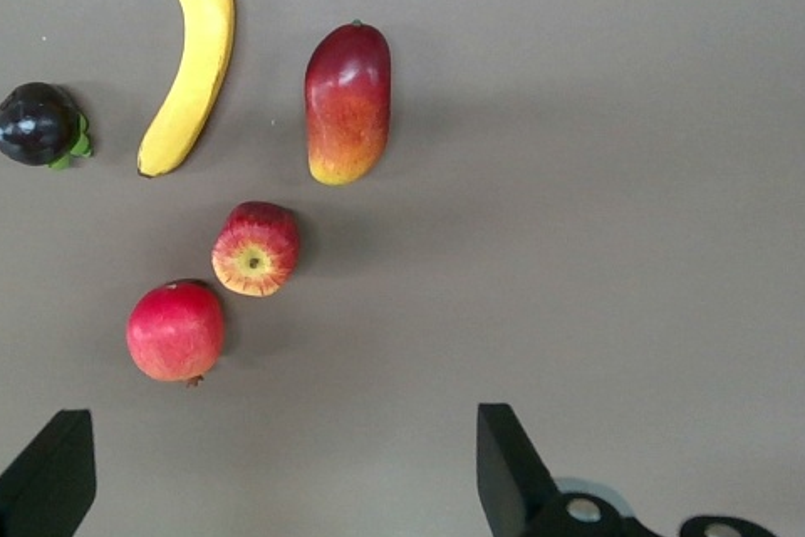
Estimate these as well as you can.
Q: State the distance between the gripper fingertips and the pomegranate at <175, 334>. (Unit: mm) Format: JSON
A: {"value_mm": 368}
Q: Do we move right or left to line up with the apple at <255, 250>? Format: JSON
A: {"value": "left"}
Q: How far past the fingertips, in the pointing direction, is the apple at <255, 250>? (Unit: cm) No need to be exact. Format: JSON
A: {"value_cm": 33}
